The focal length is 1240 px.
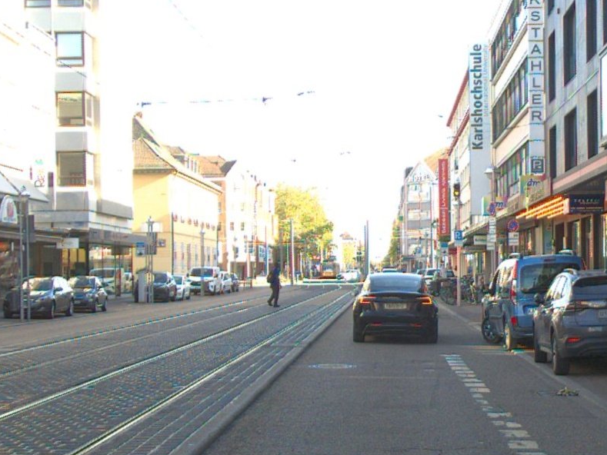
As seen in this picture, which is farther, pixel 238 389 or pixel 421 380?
pixel 421 380

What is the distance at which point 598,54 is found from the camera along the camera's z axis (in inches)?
1275

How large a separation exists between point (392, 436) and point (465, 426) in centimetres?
115

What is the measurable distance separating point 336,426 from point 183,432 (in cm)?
164

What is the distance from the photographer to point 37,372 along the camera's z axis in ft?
63.0

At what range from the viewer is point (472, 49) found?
74.9m

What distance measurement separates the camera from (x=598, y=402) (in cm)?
1462

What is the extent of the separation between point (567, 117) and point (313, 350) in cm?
2108

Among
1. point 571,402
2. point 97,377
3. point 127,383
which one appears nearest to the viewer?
point 571,402

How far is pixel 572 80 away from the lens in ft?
143

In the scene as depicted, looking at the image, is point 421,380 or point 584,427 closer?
point 584,427

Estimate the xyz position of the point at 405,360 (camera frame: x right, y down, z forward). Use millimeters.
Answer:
(1821, 2245, 21997)

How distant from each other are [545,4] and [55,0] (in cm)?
3266

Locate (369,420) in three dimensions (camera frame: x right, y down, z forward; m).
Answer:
(0.70, 1.93, 13.04)

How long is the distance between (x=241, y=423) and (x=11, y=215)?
134 ft

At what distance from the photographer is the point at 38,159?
58.9 meters

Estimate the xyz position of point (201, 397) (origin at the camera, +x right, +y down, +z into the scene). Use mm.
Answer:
(-1207, 1940, 14930)

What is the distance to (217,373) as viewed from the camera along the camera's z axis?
60.4 ft

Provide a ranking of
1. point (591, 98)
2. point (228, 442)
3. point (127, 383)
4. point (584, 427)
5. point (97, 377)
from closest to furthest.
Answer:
point (228, 442) < point (584, 427) < point (127, 383) < point (97, 377) < point (591, 98)

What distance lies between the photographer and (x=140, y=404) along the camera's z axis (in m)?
14.2

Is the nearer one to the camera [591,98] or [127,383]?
[127,383]

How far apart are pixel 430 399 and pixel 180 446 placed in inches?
210

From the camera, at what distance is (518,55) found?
2428 inches
